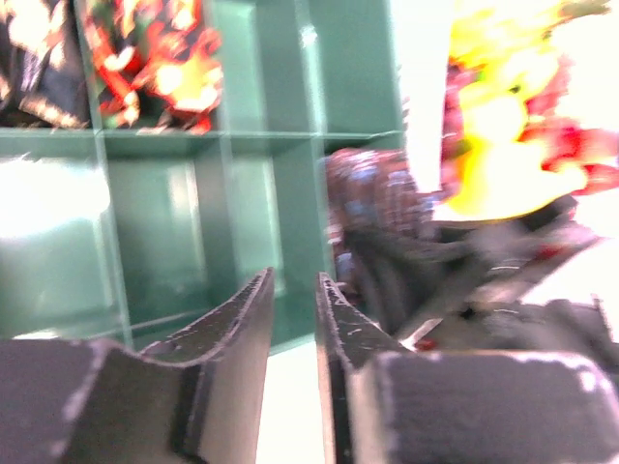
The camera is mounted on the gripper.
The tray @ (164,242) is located 5.3 inches from the end effector's fingertips.
